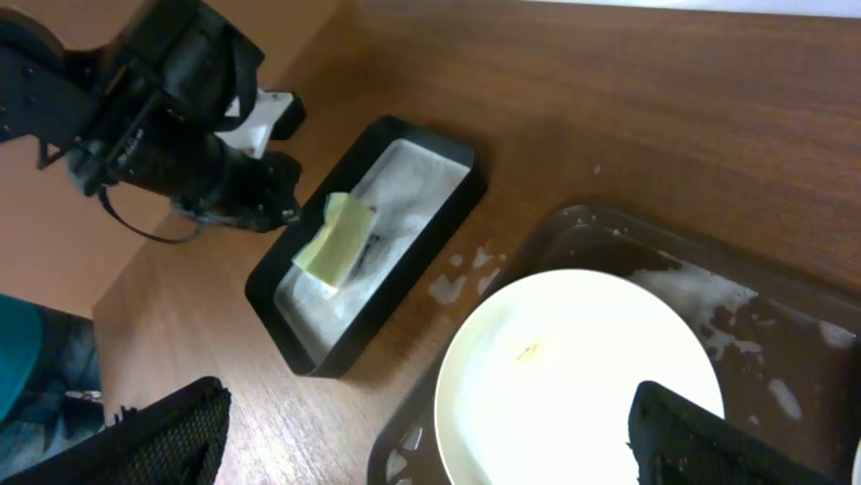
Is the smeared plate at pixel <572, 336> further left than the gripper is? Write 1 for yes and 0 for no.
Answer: 0
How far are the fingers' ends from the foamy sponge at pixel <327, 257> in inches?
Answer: 13.0 in
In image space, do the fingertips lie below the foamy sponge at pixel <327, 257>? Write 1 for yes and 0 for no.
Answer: 1
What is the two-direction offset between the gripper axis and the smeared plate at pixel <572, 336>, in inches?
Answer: 4.2 in to the right / 4.9 in down
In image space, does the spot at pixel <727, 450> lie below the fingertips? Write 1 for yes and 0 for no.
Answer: 1
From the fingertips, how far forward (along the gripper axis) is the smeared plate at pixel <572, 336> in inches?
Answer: 7.6 in
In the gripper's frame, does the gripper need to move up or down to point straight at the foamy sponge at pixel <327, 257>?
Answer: down
